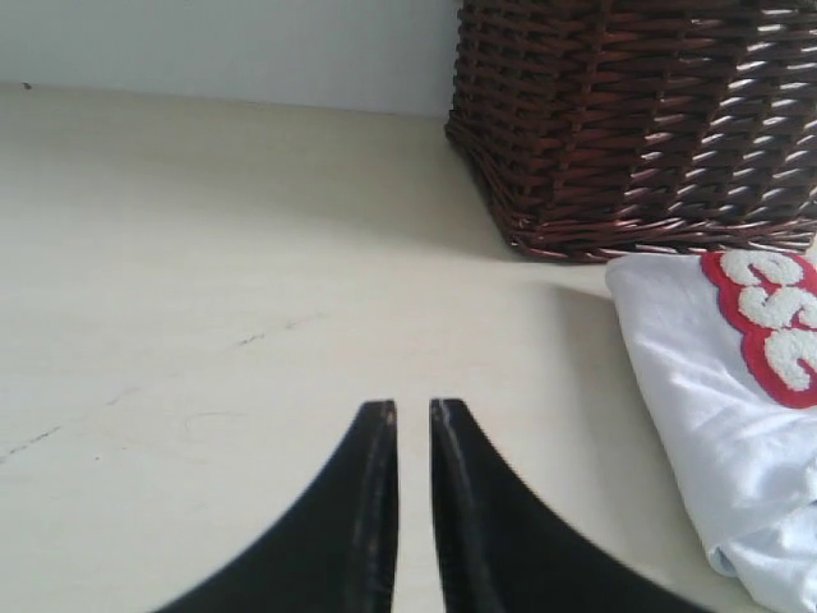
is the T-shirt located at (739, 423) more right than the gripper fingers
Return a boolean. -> true
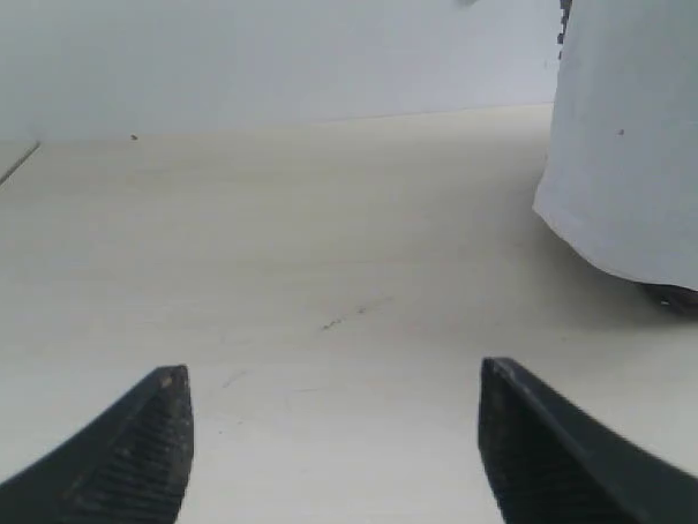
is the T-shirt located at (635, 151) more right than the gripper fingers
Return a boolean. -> true
